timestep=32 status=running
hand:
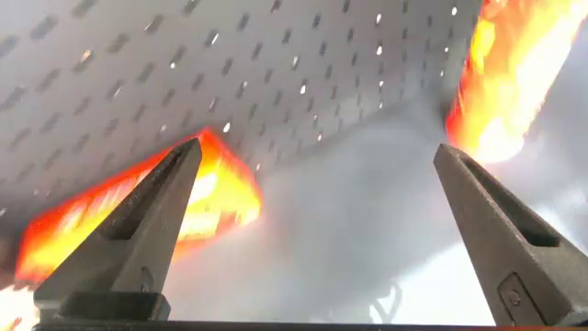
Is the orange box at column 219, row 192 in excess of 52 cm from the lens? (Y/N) N
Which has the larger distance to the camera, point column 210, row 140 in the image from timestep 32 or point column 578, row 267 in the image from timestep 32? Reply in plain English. Point column 210, row 140 in the image from timestep 32 sits farther back.
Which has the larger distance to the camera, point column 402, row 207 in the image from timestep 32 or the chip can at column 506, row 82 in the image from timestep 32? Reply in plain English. I think point column 402, row 207 in the image from timestep 32.
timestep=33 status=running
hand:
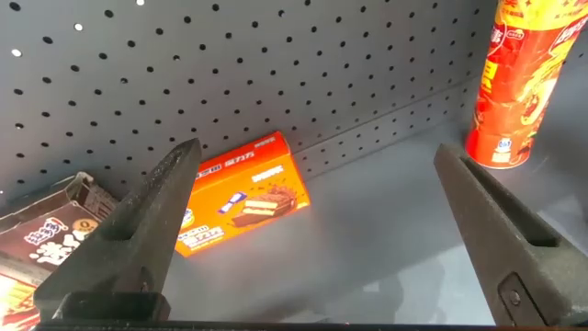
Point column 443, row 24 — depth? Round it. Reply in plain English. That's 30 cm.
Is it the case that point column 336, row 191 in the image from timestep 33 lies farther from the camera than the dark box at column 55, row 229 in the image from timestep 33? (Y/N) Y
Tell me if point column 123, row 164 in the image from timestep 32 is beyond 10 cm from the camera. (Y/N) Y
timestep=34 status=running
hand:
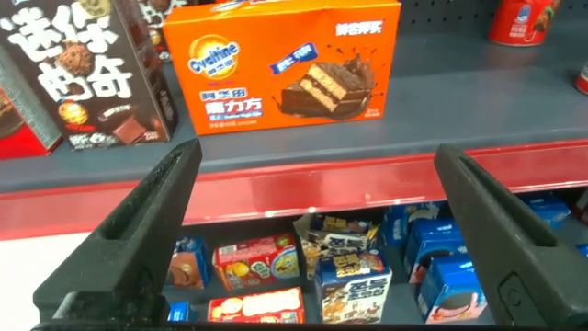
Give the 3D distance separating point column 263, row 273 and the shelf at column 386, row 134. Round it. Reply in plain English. They're about 43 cm apart.
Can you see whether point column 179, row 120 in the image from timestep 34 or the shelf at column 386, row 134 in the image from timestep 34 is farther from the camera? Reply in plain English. Point column 179, row 120 in the image from timestep 34 sits farther back.
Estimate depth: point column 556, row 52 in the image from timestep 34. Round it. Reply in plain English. Roughly 38 cm from the viewpoint.
